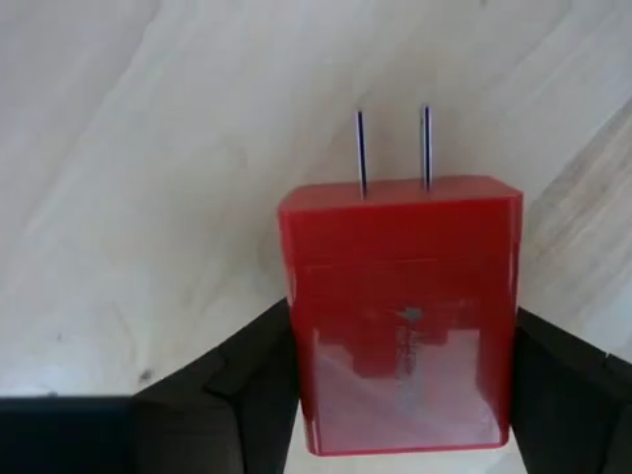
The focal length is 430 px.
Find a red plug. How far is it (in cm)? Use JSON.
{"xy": [400, 248], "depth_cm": 7.7}
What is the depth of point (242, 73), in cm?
9.3
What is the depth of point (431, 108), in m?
0.10
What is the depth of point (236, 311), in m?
0.11
